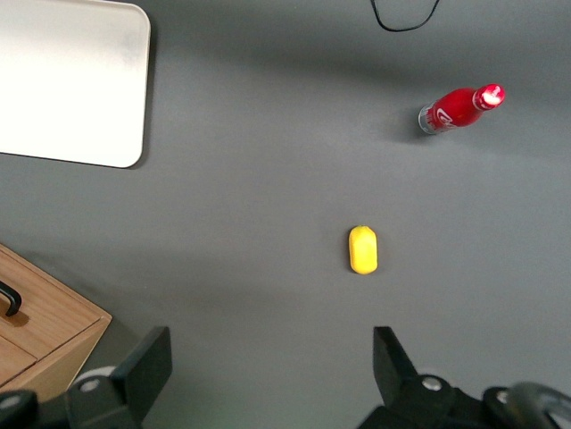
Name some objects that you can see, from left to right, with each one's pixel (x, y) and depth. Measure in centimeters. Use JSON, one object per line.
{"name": "wooden drawer box", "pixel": [44, 346], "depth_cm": 49.1}
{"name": "white tray", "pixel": [73, 73], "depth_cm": 57.9}
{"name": "yellow block", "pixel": [362, 240], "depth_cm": 56.0}
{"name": "red bottle", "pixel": [460, 107], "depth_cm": 44.0}

